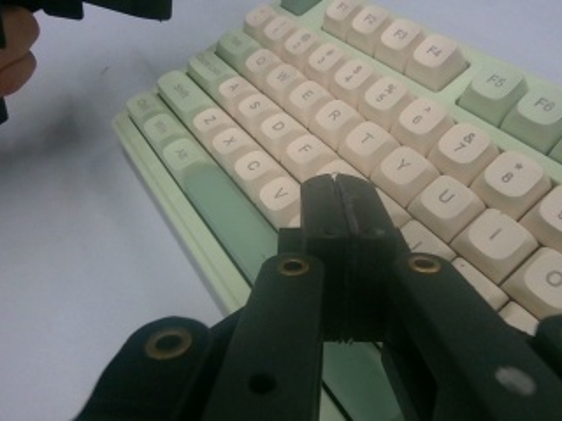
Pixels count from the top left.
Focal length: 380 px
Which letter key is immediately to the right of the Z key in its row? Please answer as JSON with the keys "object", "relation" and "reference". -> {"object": "X key", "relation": "next to", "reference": "Z key"}
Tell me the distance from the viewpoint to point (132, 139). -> Approximately 19 cm
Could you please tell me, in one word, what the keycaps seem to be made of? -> Plastic
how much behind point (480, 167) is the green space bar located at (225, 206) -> Approximately 3 cm
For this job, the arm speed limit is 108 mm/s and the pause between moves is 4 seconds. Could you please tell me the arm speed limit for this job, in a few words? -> 108 mm/s
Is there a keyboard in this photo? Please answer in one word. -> Yes
